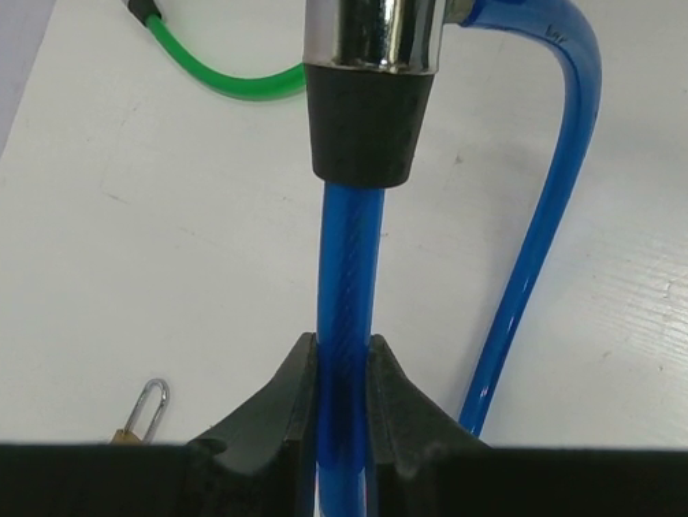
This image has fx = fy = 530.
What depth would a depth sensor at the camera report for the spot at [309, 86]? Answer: ~9.7 centimetres
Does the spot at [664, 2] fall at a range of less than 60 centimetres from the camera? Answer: yes
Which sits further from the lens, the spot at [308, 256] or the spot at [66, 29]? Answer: the spot at [66, 29]
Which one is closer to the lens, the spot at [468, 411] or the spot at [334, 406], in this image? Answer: the spot at [334, 406]
